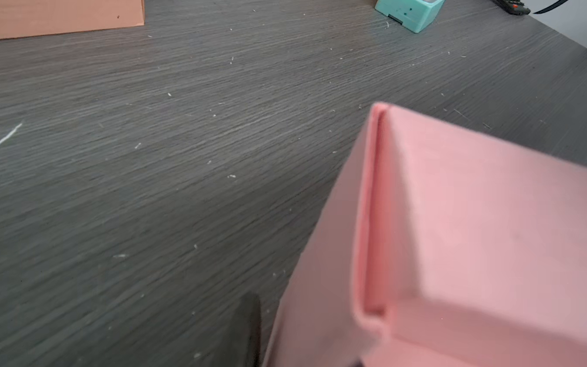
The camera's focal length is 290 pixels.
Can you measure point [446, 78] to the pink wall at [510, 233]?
26.8 centimeters
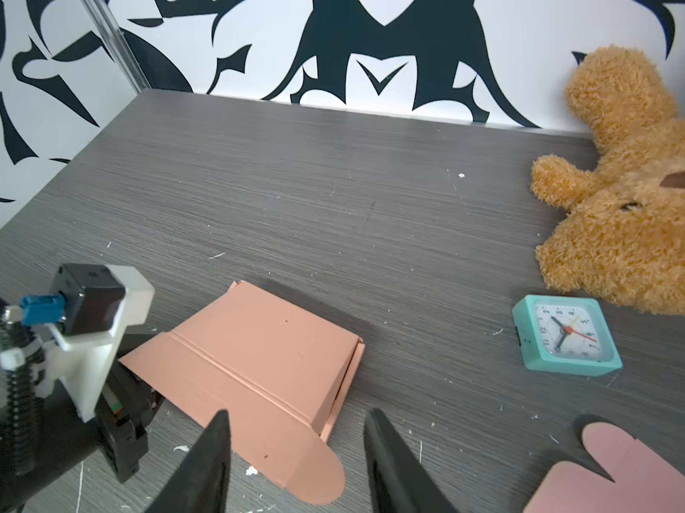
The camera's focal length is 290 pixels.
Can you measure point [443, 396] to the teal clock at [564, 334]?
11.7 centimeters
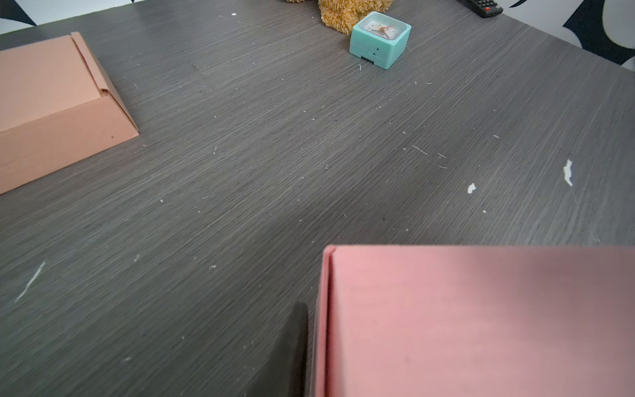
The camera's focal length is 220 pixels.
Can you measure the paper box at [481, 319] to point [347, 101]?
23.1 centimeters
